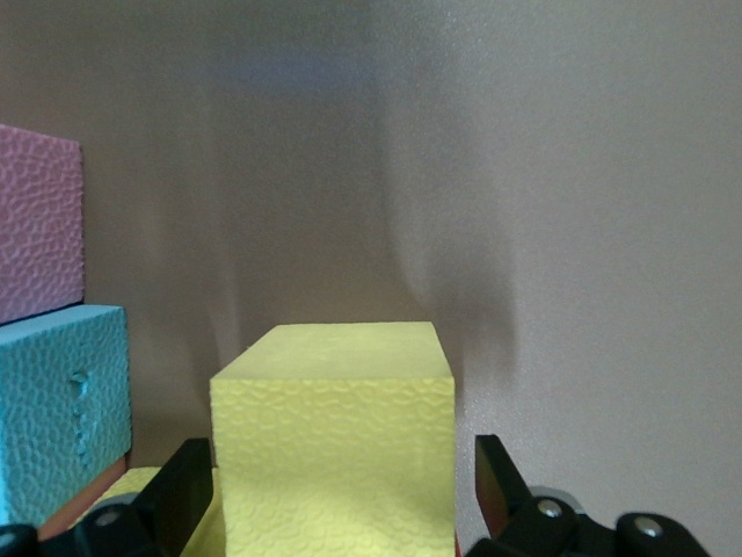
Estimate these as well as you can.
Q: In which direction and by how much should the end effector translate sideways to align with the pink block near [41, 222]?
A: Left by 0.101 m
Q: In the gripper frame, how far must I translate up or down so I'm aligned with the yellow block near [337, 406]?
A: Up by 0.035 m
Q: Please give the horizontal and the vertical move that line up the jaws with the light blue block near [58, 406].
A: Left by 0.089 m, up by 0.023 m
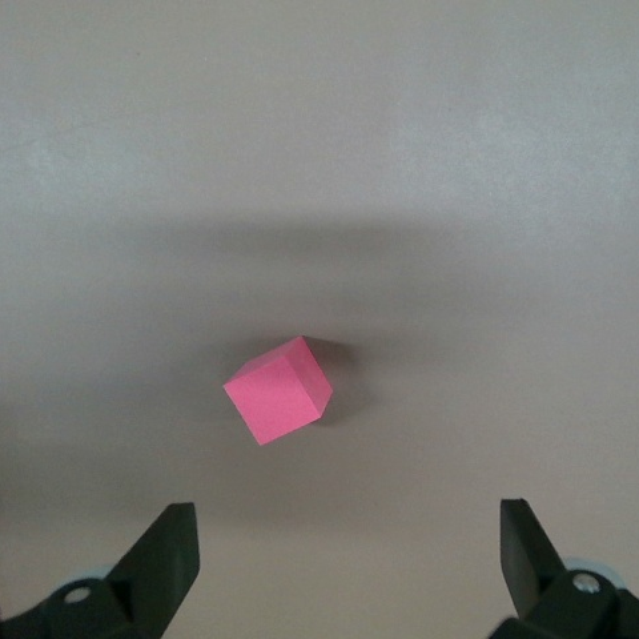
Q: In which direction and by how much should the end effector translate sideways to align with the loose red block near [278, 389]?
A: Left by 0.071 m
